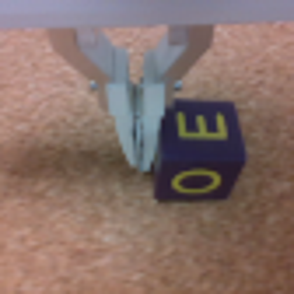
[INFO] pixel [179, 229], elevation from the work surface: 0.00 m.
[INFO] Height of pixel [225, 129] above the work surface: 0.04 m.
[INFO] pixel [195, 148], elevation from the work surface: 0.04 m.
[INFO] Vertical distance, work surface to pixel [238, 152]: 0.04 m.
